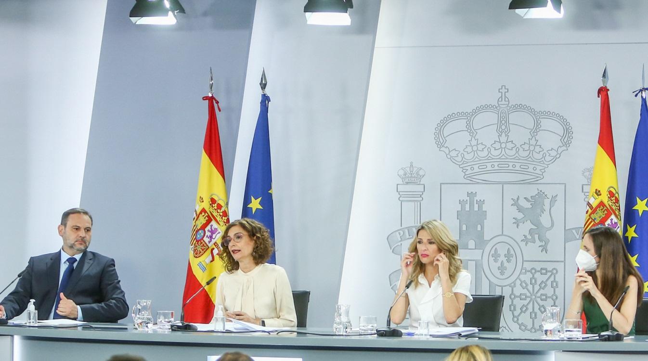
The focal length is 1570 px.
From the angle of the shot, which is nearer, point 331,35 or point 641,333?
point 641,333

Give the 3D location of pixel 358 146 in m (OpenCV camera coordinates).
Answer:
(0.25, -0.25, 11.19)

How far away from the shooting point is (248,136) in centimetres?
1157

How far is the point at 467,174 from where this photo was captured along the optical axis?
36.6ft

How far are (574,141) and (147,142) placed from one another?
3052 mm

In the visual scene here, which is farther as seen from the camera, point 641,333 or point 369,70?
point 369,70

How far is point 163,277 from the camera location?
11.1 m

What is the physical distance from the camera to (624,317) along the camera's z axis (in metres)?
7.56

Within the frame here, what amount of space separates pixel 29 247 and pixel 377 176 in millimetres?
2605

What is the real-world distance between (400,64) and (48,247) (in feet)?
9.61

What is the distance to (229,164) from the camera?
11.2 meters

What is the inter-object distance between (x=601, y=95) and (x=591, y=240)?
101 inches

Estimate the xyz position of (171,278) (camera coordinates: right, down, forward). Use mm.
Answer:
(-1078, 693, 11109)

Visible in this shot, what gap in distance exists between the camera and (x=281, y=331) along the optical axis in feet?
24.1

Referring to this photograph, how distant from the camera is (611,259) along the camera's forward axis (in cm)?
786

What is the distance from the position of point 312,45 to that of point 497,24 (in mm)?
1353

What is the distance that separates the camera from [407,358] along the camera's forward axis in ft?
22.4

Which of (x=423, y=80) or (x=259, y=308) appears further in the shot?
(x=423, y=80)

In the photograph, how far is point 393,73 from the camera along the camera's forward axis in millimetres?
11430

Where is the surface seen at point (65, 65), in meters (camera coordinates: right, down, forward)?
(-1.97, -0.87, 11.94)

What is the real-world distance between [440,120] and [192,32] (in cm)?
194
